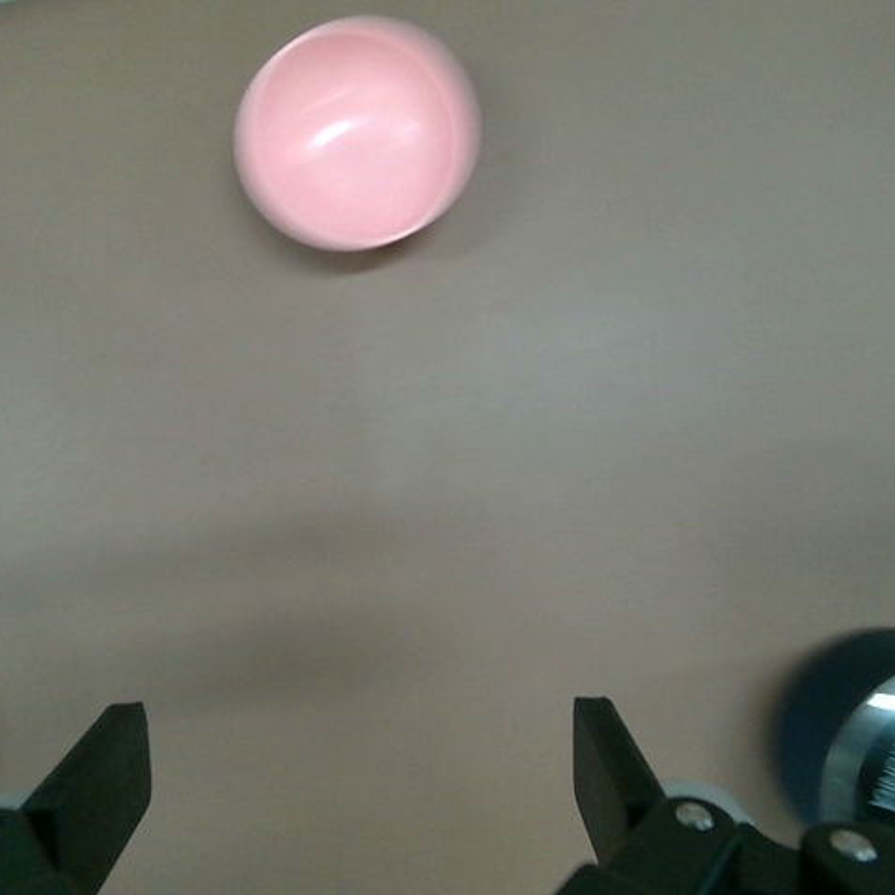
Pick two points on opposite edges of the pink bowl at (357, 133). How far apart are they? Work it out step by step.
Actual span ≈ 13.9 cm
Opposite edges: (288, 43), (425, 227)
Span in pixels = √((425 − 288)² + (227 − 43)²) = 229 px
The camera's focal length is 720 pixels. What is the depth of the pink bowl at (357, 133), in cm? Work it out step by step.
Depth = focal length × actual span / span in pixels = 720 × 13.9 / 229 = 43.7 cm
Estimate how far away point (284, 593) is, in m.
0.514
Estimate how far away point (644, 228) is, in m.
0.497
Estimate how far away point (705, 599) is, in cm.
50.8
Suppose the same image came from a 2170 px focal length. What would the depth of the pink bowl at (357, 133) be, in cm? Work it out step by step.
Depth = focal length × actual span / span in pixels = 2170 × 13.9 / 229 = 131.7 cm
